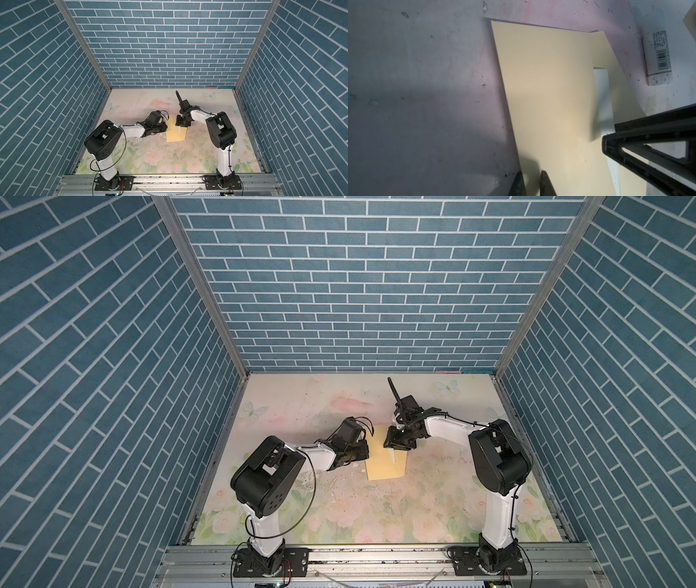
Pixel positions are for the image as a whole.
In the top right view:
How far laterally do the gripper fingers have to travel to be aligned with the glue stick at pixel 656,58 (centimeters)? Just the number. Use signs: + is left. -17.9
